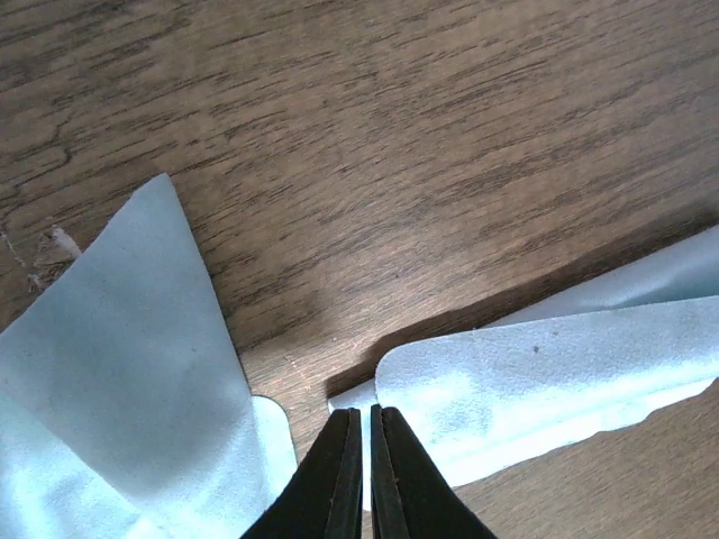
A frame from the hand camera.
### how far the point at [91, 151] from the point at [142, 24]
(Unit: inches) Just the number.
1.1

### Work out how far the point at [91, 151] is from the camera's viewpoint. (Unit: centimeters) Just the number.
9.5

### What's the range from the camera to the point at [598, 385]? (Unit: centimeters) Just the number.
12.6

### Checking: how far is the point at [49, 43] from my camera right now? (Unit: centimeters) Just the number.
8.9

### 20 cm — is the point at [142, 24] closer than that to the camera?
yes

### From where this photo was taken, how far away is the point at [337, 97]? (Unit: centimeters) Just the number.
10.4

